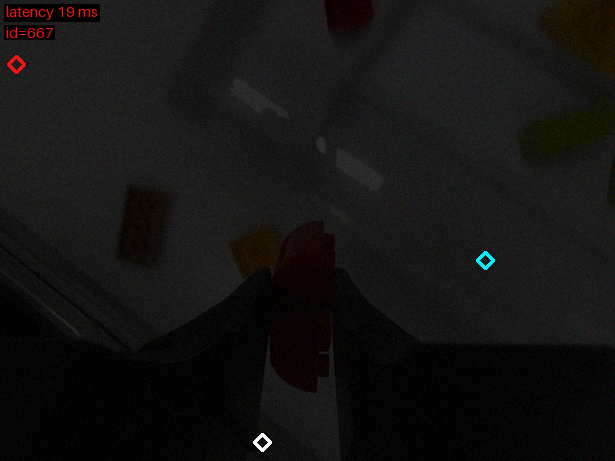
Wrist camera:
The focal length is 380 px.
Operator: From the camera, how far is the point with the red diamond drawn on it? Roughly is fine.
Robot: 13 in.
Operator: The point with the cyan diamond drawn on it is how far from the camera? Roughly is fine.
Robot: 11 in.
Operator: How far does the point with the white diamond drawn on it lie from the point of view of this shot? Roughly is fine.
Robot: 12 in.
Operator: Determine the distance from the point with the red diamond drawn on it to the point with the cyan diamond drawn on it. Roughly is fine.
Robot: 17 in.
